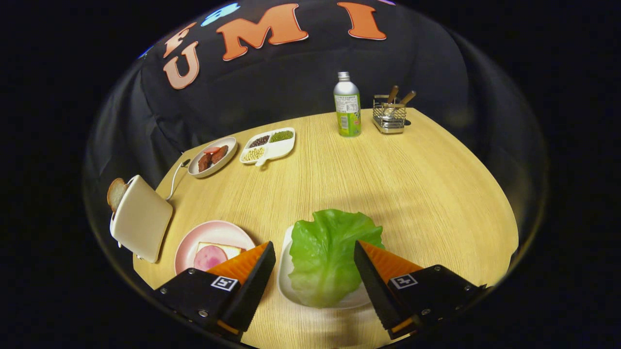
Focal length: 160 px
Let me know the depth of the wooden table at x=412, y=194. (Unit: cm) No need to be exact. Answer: 23 cm
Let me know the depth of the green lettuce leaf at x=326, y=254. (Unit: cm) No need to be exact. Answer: 14 cm
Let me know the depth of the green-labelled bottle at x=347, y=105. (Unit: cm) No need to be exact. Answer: 31 cm
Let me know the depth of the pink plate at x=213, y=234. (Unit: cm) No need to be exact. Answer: 23 cm
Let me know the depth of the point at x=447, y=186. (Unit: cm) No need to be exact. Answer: 22 cm
